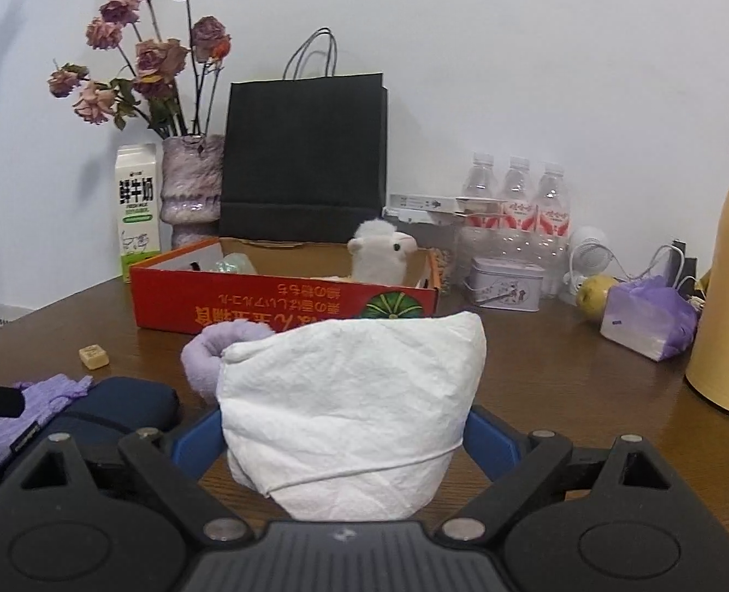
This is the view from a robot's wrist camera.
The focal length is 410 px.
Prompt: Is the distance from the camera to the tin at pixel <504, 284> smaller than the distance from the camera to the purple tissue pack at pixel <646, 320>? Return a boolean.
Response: false

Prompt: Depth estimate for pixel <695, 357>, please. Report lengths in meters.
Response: 0.327 meters, roughly.

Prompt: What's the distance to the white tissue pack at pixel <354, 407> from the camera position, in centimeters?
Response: I'd say 12.8 centimeters.

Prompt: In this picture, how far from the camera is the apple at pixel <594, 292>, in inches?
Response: 19.3 inches or so.

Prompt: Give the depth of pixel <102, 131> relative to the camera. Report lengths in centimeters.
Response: Somewhere near 70.6 centimeters.

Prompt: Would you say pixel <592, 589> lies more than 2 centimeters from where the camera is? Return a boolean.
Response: true

